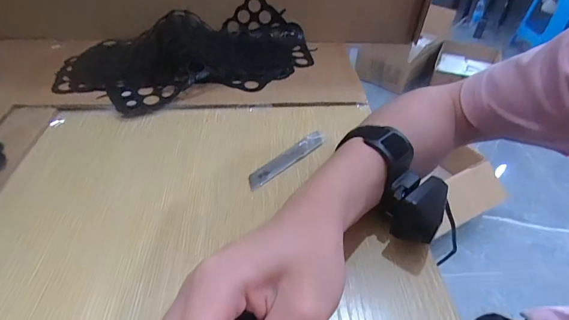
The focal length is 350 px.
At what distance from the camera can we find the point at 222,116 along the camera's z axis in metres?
0.41

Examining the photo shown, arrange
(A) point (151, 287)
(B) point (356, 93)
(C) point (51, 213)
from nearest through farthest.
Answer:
(A) point (151, 287), (C) point (51, 213), (B) point (356, 93)

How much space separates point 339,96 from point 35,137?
344 millimetres

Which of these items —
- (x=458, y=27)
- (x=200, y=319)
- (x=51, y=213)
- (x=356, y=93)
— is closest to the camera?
(x=200, y=319)

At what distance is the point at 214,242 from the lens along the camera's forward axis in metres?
0.28

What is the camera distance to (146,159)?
355 mm

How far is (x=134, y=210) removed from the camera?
0.991 ft

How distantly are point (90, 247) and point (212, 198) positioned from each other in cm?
10.2

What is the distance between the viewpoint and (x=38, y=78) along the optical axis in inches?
17.46

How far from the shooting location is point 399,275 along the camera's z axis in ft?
0.86

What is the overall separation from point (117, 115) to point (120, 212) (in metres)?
0.15

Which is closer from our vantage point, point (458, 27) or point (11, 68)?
point (11, 68)

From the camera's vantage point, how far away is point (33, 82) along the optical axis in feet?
1.44

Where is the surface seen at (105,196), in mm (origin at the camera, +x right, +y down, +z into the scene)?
(-161, 33, 314)

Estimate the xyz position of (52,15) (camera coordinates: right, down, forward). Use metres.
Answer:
(-0.410, -0.255, 0.614)

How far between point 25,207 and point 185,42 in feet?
0.83

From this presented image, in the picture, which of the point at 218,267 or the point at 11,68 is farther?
the point at 11,68

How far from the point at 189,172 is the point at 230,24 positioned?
0.28 metres

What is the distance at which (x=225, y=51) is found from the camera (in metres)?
0.47

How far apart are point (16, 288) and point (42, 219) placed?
6.2 cm

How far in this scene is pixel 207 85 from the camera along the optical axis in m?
0.44

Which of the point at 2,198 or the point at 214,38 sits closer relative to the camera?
the point at 2,198

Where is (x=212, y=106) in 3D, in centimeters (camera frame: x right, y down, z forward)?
(-8.5, -6.4, 41.5)
